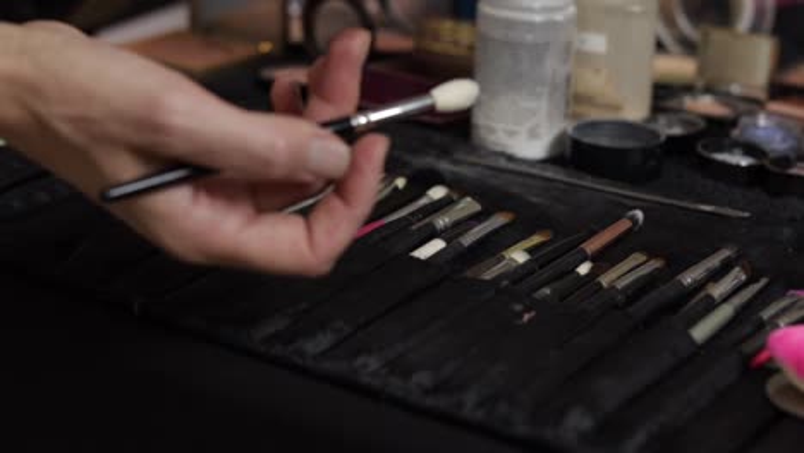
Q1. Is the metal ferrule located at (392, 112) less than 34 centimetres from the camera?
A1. No.

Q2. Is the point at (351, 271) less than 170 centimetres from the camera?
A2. Yes.

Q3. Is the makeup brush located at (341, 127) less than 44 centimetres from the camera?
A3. No.

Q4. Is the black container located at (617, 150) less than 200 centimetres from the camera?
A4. Yes.

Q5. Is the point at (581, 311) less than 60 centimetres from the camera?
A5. No.

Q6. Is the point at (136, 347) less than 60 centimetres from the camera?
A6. No.

